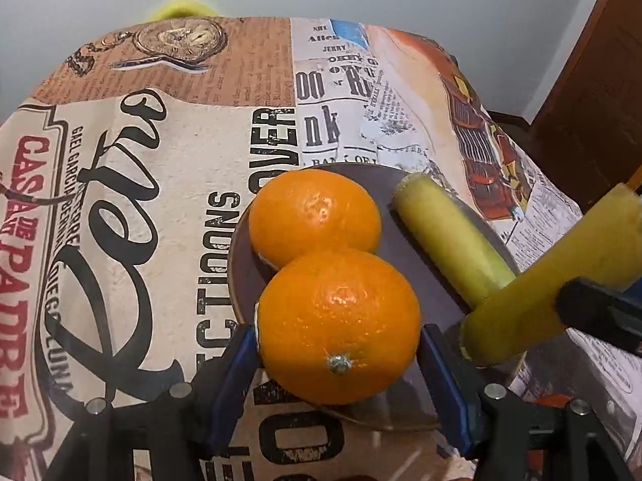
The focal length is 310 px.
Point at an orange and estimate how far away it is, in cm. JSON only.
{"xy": [338, 326], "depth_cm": 9.4}
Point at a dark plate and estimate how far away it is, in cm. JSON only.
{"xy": [406, 248], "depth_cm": 20.3}
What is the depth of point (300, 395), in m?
0.103
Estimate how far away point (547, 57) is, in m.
1.355
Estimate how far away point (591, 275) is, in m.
0.080
